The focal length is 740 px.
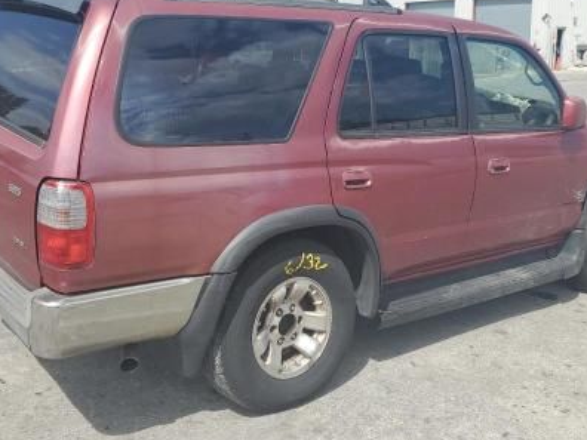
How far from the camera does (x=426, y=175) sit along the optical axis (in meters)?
3.85

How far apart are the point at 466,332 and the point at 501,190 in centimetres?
93

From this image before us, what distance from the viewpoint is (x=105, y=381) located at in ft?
12.5

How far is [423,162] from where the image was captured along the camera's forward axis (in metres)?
3.83

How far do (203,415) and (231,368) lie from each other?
36 cm

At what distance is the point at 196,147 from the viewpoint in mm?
3023

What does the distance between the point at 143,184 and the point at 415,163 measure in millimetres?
1532

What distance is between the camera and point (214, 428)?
341cm

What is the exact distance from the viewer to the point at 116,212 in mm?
2828

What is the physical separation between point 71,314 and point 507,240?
8.93ft

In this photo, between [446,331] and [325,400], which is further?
[446,331]

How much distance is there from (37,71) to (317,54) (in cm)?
128

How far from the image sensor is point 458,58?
414cm

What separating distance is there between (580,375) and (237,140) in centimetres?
233

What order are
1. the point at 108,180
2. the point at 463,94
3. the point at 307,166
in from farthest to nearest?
the point at 463,94 → the point at 307,166 → the point at 108,180

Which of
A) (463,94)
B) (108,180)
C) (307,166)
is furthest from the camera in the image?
(463,94)

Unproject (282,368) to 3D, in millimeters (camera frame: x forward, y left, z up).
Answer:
(3577, 55, -709)

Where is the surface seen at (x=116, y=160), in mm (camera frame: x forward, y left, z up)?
(2818, 686, 229)

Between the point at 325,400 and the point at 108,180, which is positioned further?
the point at 325,400

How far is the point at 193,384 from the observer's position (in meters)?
3.83

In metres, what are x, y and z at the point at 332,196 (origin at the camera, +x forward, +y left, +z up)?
(3.45, -0.18, 0.11)

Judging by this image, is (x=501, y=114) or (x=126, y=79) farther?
(x=501, y=114)

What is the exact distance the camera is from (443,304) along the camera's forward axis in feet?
13.4
